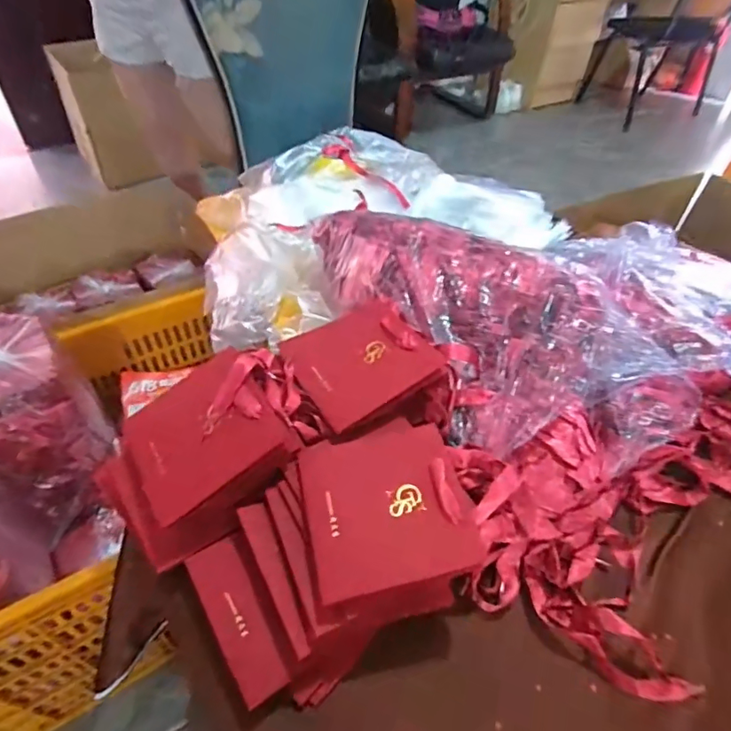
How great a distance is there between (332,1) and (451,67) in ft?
5.52

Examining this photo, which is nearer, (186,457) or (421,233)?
(186,457)

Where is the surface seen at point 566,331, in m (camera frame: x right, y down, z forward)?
(0.233, -0.040, 0.574)

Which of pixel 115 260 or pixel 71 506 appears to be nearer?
pixel 71 506

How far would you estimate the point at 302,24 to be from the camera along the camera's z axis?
104.9 cm

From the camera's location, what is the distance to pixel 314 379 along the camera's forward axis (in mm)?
539

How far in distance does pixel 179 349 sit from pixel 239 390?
0.62 meters

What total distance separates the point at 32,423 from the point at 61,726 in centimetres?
52.4

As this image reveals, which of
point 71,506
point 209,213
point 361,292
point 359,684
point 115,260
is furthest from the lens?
point 115,260

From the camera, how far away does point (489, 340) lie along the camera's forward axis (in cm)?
62.1

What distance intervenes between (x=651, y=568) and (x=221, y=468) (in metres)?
0.46

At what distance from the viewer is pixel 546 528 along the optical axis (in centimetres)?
49.5

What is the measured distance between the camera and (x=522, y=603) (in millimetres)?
487

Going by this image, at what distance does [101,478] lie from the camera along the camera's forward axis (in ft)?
1.73

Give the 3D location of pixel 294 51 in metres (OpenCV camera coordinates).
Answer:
(-0.154, -0.674, 1.066)

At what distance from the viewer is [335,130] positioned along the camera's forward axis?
1165 millimetres

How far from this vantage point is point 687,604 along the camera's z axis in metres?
0.50

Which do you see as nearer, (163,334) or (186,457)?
(186,457)

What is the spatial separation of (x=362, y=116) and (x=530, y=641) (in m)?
2.48

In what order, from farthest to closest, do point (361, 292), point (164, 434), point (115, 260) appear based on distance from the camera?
point (115, 260)
point (361, 292)
point (164, 434)

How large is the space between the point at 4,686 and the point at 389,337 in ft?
2.28

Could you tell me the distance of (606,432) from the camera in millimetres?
584

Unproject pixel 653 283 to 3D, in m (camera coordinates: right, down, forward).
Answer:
(0.429, -0.122, 0.738)
